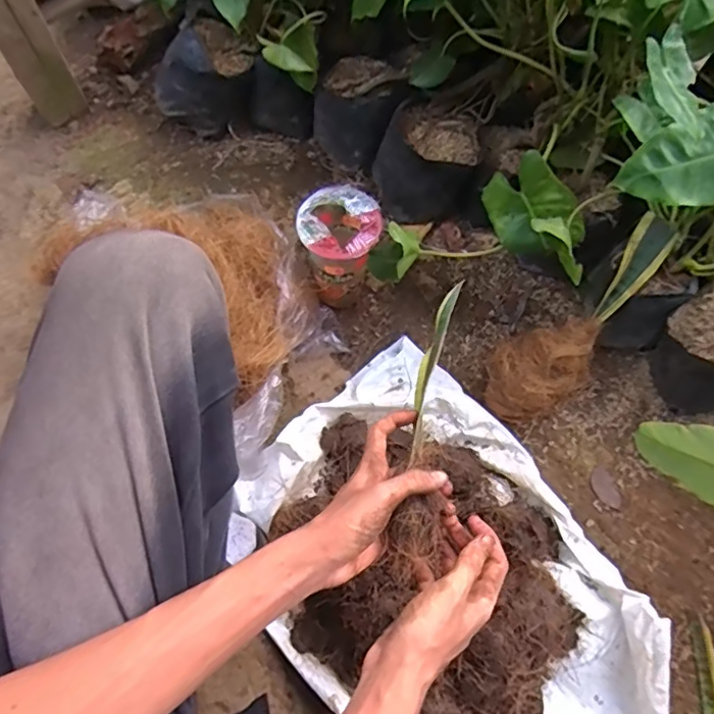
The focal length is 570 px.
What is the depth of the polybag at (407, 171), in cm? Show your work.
Endpoints: (384, 134), (457, 213)
True size ~ 14.2 cm
Size in pixels = sqrt((457 - 384)**2 + (213 - 134)**2) = 108 px
Depth = focal length * true size / size in pixels = 570 * 14.2 / 108 = 74.9 cm
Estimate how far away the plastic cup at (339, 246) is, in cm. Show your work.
Endpoints: (339, 184), (339, 307)
True size ~ 14.8 cm
Size in pixels = 307 - 184 = 123 px
Depth = focal length * true size / size in pixels = 570 * 14.8 / 123 = 68.6 cm
